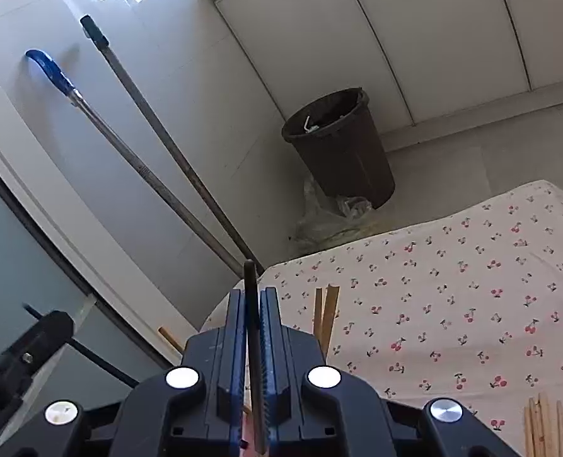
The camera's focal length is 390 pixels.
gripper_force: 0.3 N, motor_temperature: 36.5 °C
1. how about the surface at (x=545, y=101), is it farther than 60 cm from the camera
yes
2. I want the one farther from the camera, the surface at (x=93, y=106) or the point at pixel (x=480, y=325).
the surface at (x=93, y=106)
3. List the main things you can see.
bin, two long poles, patterned cloth, wooden sticks, plastic bag, gripper
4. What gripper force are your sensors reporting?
0.3 N
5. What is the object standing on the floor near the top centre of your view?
It is a dark brown waste bin.
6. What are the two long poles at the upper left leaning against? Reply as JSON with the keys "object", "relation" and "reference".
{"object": "two long poles", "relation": "leaning against", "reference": "wall"}
